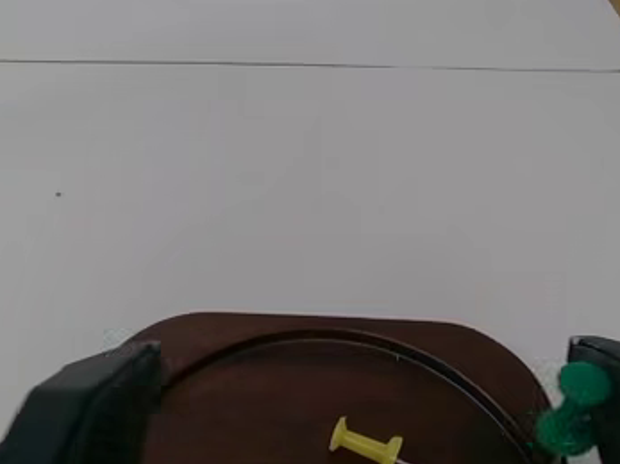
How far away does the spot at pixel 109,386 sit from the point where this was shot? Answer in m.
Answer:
0.076 m
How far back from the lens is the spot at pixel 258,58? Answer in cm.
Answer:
23.7 cm
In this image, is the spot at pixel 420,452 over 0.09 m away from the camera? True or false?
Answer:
true
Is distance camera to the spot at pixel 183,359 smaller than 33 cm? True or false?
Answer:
true
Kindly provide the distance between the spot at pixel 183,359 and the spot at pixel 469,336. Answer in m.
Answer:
0.071 m
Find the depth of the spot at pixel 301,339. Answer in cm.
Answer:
16.5 cm
